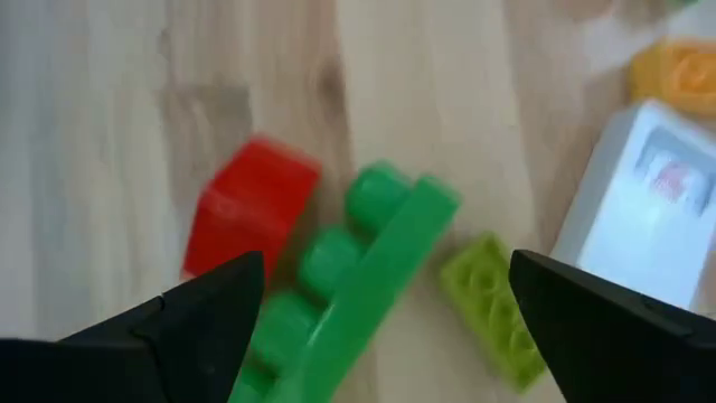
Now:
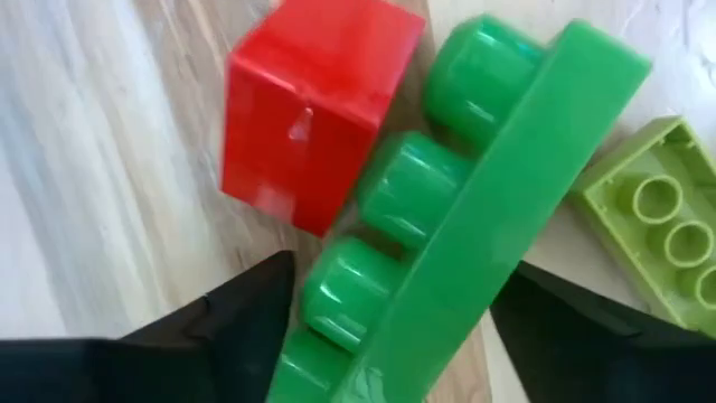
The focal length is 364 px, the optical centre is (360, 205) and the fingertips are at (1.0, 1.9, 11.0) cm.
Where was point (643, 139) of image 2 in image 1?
[476, 242]
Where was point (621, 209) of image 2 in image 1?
[463, 284]
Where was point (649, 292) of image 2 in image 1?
[485, 344]
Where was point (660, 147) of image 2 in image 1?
[483, 249]
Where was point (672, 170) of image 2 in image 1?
[493, 264]
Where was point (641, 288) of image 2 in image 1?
[481, 341]
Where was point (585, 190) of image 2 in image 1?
[441, 270]
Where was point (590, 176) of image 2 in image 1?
[446, 262]
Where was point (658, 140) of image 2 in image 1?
[481, 244]
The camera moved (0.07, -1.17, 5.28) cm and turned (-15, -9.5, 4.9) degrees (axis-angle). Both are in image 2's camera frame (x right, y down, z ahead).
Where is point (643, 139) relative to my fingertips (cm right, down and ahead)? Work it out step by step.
Match in image 1: (476, 242)
Lens distortion: small
Corrected for the turn = (476, 242) rotated by (15, 9.5, -4.9) degrees = (548, 131)
Shift in x = 548 − 643 = -95 px
Pixels from centre = 548 − 360 = 188 px
Depth = (focal length × move right − pixels from centre × move ahead) / shift = (364 × 0.07 − 188 × 5.28) / (-95) = (25.48 − 992.64) / (-95) = -967.16 / (-95) = 10.2 cm
Right of the camera ≈ 8.1 cm
Down from the camera ≈ -1.9 cm
Offset = (right, down, depth) − fingertips = (8.1, -1.9, 10.2) − (1.0, 1.9, 11.0) = (7.1, -3.8, -0.8) cm
Is that point where the fingertips would close? no
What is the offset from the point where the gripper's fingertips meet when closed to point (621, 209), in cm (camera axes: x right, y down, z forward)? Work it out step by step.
Match in image 1: (463, 284)
Lens distortion: small
Corrected for the turn = (463, 284) rotated by (15, 9.5, -4.9) degrees = (532, 177)
Shift in x = 532 − 621 = -89 px
Pixels from centre = 532 − 360 = 172 px
Depth = (focal length × move right − pixels from centre × move ahead) / shift = (364 × 0.07 − 172 × 5.28) / (-89) = (25.48 − 908.16) / (-89) = -882.68 / (-89) = 9.9 cm
Right of the camera = (x − centre x) × depth / focal length = (621 − 360) × 9.9 / 364 = 7.1 cm
Down from the camera = (y − centre y) × depth / focal length = (209 − 205) × 9.9 / 364 = 0.1 cm
Offset = (right, down, depth) − fingertips = (7.1, 0.1, 9.9) − (1.0, 1.9, 11.0) = (6.1, -1.8, -1.1) cm
Is that point where the fingertips would close? no
